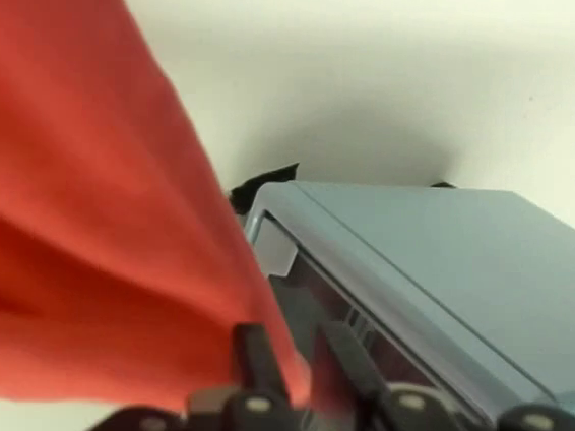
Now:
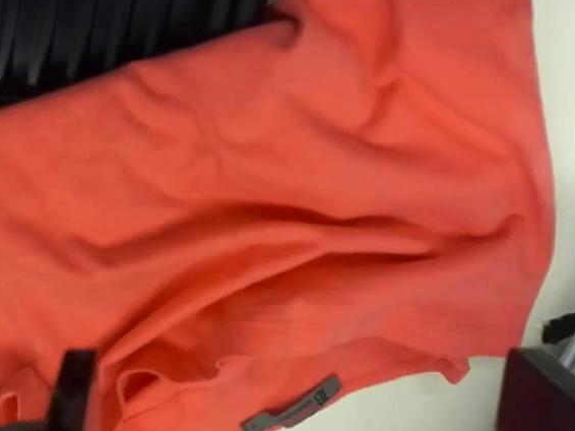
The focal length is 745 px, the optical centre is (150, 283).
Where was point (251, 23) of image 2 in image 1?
out of view
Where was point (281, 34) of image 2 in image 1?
out of view
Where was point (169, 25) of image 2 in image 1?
out of view
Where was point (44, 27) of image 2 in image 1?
out of view
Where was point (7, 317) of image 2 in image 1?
out of view
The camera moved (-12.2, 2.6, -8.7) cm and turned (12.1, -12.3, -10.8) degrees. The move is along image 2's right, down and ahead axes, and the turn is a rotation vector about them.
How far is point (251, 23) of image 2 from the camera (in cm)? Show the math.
Same point in image 1: out of view, so can't triangulate
Depth ≈ 34.9 cm
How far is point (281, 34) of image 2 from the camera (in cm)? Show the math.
Same point in image 1: out of view, so can't triangulate
Depth ≈ 34.0 cm
